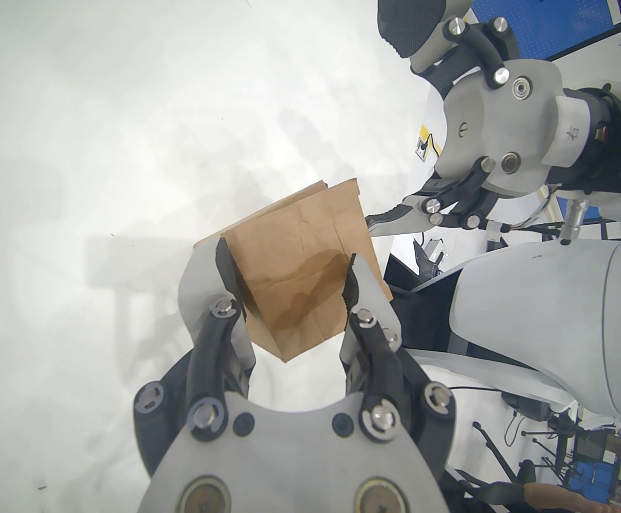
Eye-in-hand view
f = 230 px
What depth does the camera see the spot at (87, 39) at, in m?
about 0.140 meters

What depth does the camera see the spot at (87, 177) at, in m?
about 0.142 meters

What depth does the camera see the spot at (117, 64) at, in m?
about 0.151 meters

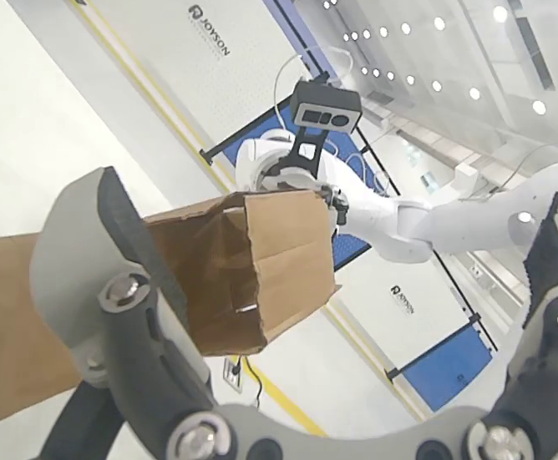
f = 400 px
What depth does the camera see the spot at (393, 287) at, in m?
about 3.571 meters

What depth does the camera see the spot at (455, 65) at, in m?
about 6.266 meters

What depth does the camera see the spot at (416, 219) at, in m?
about 0.597 meters

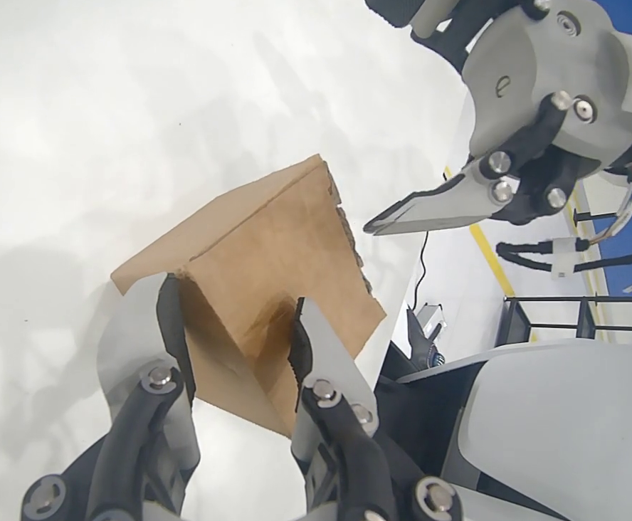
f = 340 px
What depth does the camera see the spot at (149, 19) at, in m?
about 0.176 meters

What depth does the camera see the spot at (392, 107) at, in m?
about 0.360 meters

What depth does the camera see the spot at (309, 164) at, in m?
about 0.143 meters

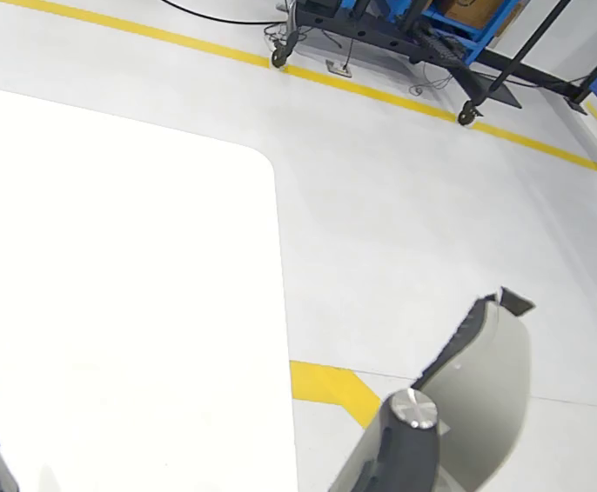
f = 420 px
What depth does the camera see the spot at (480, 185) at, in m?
about 1.911 meters

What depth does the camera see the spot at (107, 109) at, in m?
about 1.333 meters

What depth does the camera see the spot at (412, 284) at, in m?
about 1.366 meters

